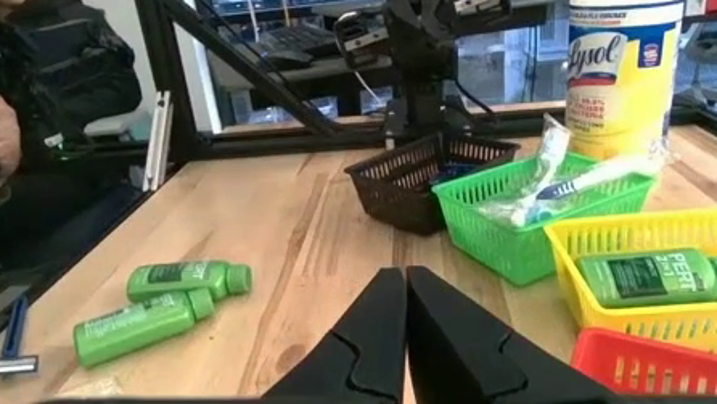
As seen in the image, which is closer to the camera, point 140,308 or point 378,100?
point 140,308

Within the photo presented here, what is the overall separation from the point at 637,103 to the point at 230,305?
45.3cm

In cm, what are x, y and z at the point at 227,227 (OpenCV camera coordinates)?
(-14.5, 2.8, 57.6)

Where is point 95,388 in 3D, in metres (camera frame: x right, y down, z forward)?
(-0.180, 0.127, 0.355)

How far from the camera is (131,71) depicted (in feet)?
5.545

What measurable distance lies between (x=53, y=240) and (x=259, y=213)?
43.60 inches

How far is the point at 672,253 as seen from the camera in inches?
13.22

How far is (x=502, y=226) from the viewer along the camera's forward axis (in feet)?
1.275

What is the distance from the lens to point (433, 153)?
2.053 ft

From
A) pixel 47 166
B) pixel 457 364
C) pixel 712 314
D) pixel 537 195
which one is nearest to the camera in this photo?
pixel 457 364

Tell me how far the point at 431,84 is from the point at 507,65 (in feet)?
8.118

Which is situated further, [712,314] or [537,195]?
[537,195]

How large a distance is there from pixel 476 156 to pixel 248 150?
1.231ft

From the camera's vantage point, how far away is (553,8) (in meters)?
1.207

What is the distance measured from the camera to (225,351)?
37.9cm

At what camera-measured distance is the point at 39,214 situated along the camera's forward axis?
1390 millimetres

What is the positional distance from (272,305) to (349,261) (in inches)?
3.39

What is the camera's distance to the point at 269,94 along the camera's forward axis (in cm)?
78.4

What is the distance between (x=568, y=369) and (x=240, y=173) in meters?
0.708

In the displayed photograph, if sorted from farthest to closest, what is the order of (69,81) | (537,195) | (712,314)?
(69,81), (537,195), (712,314)

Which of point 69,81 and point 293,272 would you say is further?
point 69,81

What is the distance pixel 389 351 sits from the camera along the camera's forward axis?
0.224 ft

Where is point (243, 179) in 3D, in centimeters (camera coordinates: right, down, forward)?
(-15.8, -3.1, 71.9)
